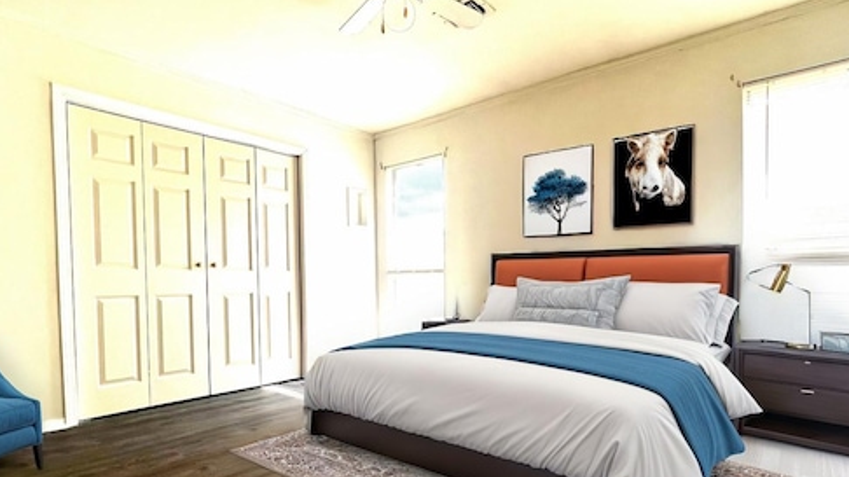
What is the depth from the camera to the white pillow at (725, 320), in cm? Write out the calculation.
Edge pixels: (729, 296), (716, 345)
Actual span parallel to the image plane ≈ 35.3 cm
Span in pixels = √((729 − 716)² + (345 − 296)²) = 51 px
Focal length ≈ 460 px
Depth = focal length × actual span ÷ span in pixels = 460 × 35.3 ÷ 51 = 318.4 cm
